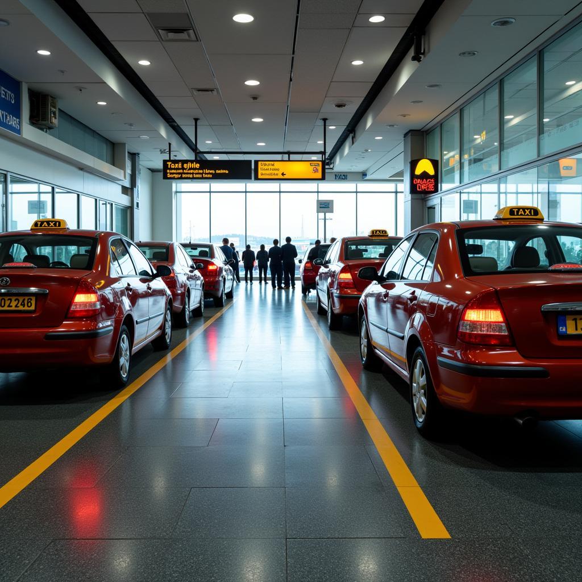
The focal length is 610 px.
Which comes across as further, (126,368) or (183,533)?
(126,368)

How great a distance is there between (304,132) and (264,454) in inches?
693

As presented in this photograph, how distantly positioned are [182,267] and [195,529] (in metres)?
8.40

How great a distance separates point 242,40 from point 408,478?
31.0 feet

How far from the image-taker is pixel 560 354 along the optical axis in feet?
11.8

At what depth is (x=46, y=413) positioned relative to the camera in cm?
505

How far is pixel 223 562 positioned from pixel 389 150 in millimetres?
20087

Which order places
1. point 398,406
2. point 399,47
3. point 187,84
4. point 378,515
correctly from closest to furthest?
point 378,515 < point 398,406 < point 399,47 < point 187,84

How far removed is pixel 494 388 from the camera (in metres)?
3.58

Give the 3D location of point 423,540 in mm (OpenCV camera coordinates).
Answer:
(613, 1151, 2797)

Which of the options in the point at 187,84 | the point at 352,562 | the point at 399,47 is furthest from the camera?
the point at 187,84

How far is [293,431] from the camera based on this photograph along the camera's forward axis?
4562mm

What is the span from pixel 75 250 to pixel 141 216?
68.2 ft

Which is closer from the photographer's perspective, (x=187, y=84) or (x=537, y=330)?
(x=537, y=330)

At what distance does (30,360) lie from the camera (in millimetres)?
5148

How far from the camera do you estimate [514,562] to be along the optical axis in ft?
8.48

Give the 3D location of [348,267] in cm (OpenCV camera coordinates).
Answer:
(93, -37, 978)

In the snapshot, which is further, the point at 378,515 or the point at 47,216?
the point at 47,216

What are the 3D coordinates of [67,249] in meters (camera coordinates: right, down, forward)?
(-2.29, -0.42, 6.21)

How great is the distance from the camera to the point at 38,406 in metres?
5.27

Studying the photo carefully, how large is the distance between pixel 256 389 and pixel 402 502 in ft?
9.54

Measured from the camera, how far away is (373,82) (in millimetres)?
14188

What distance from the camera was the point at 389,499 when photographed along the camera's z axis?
3268 millimetres
